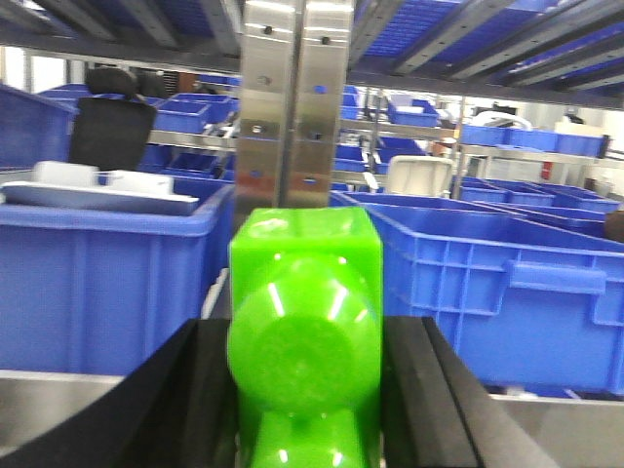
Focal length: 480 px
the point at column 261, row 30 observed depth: 492 millimeters
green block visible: Y
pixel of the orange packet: No orange packet visible
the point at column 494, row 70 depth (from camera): 1183 millimeters
